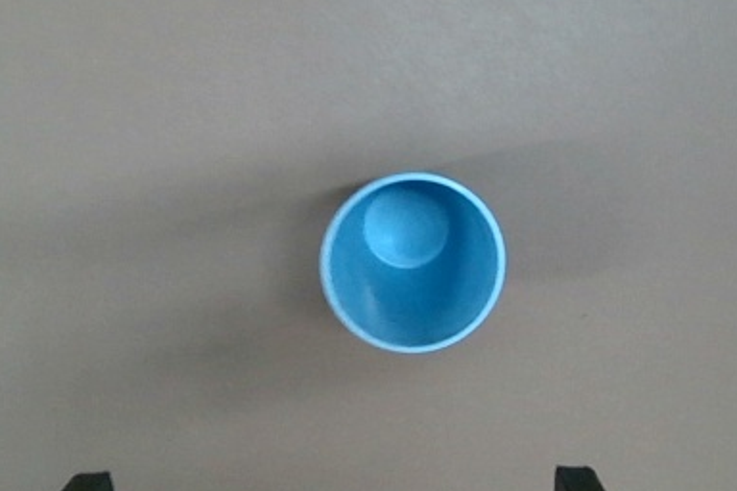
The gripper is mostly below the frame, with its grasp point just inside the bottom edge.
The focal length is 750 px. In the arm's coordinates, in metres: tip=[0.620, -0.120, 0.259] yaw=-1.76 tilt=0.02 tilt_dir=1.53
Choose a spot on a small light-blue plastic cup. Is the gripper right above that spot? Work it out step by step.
Small light-blue plastic cup: at (411, 252)
Where the gripper would land: (370, 266)
Error right in the image ≈ 0.022 m
Error up in the image ≈ 0.005 m
Image right, in the arm's axes = (cos(yaw), sin(yaw)) = (cos(-1.76), sin(-1.76)) = (-0.188, -0.982)
Image up, in the arm's axes = (-sin(yaw), cos(yaw)) = (0.982, -0.188)
Move = error right × image right + error up × image up = 0.022 × (-0.188, -0.982) + 0.005 × (0.982, -0.188) = (0.001, -0.023) m
New position = tip + move = (0.620, -0.120) + (0.001, -0.023) = (0.621, -0.143) m
Distance to move = √(0.001² + (-0.023)²) = 0.023 m
Lined up (within 0.02 m)? 0.023 ≥ 0.02, so no
